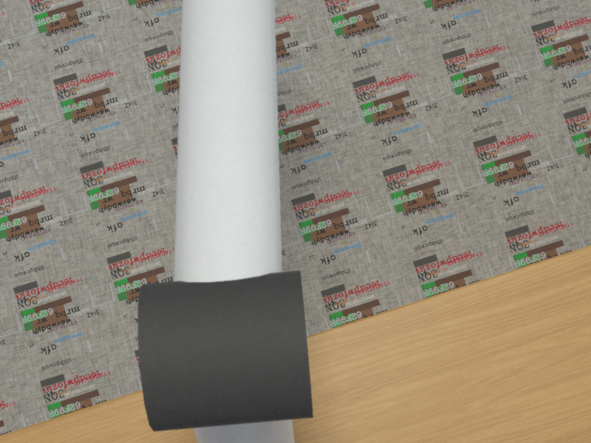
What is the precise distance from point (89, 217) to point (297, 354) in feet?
4.869

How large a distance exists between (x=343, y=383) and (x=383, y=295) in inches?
35.35

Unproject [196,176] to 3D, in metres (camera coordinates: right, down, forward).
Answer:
(-0.056, -0.025, 0.680)

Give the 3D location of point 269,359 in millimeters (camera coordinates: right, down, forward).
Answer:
(-13, 70, 607)

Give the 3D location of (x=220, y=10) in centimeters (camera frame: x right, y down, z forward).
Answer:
(-4.7, -13.2, 74.5)

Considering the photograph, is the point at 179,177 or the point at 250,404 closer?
the point at 250,404

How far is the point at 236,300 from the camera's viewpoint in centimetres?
61.9

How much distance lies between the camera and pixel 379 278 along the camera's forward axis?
79.83 inches

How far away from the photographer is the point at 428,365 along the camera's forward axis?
1134 mm

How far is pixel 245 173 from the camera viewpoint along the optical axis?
0.678 metres

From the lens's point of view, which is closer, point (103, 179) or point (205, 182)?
point (205, 182)

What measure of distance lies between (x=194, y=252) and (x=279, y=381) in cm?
9.0

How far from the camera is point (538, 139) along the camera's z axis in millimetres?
2064

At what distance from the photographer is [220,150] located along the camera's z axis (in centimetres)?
68.4

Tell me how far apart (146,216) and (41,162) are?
208 millimetres

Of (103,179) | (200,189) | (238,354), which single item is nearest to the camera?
(238,354)

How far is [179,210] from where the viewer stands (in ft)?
2.234

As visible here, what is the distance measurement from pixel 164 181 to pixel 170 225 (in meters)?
0.077

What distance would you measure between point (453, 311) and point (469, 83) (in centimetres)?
100.5

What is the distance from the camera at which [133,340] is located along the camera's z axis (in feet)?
6.606

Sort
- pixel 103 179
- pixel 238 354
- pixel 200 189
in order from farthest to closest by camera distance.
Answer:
1. pixel 103 179
2. pixel 200 189
3. pixel 238 354

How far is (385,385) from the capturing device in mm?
1131
